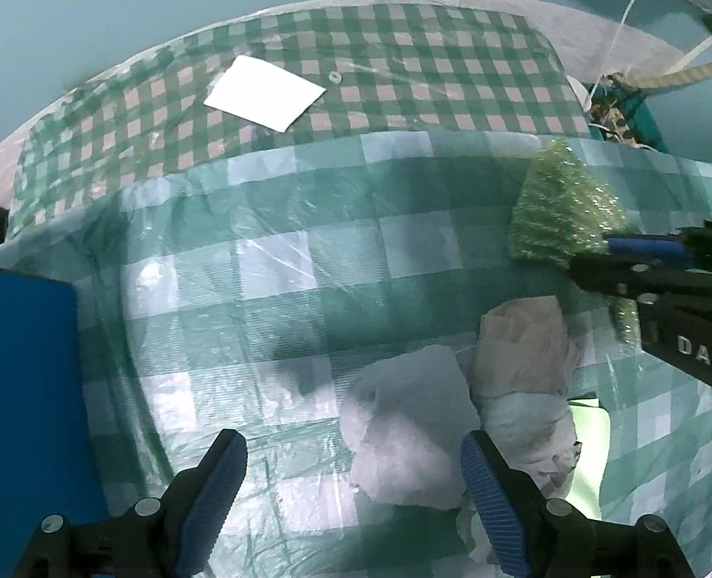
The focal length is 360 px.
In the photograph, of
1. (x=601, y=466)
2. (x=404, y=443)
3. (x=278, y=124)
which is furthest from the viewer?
(x=278, y=124)

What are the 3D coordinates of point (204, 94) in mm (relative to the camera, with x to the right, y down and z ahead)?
(-263, -356, 538)

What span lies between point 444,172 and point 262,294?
10.8 centimetres

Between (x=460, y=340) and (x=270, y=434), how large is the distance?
99 millimetres

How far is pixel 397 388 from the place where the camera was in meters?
0.126

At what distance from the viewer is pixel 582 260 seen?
0.143m

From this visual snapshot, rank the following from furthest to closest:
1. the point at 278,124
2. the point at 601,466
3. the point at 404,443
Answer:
the point at 278,124
the point at 601,466
the point at 404,443

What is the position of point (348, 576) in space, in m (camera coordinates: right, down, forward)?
(-0.003, 0.147, 0.143)

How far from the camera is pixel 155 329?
0.159 metres

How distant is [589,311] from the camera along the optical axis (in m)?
0.166

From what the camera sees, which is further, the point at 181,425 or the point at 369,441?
the point at 181,425

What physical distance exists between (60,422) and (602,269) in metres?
0.264

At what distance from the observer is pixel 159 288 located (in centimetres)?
16.2

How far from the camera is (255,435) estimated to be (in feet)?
0.503

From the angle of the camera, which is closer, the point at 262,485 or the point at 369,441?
the point at 369,441

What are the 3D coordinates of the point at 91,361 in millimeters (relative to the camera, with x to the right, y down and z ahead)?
(-144, 34, 155)

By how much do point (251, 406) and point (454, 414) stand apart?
0.091m

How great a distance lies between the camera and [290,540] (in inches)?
5.73

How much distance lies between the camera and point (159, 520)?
60 millimetres

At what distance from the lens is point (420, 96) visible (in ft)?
1.802

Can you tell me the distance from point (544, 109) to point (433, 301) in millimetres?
599

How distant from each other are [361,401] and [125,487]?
14.4cm
